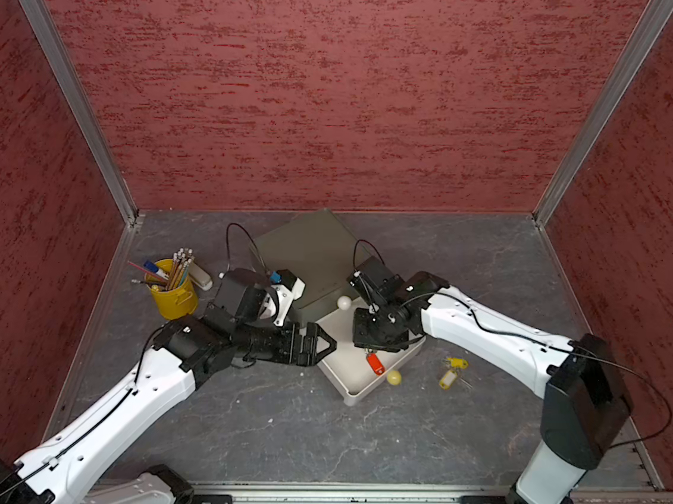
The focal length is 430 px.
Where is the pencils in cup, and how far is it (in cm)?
(170, 280), 93.7 cm
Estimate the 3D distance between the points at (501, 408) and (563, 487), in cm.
32.4
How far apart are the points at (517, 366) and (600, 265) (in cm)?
69.6
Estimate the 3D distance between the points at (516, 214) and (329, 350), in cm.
82.5
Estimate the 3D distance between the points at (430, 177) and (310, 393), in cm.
65.6
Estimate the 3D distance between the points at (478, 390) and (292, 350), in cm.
48.7
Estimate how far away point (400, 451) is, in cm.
83.3
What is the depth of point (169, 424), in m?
0.864
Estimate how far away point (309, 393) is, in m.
0.904
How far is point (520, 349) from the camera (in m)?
0.501
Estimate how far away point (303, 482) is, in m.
0.798
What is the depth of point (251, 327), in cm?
63.0
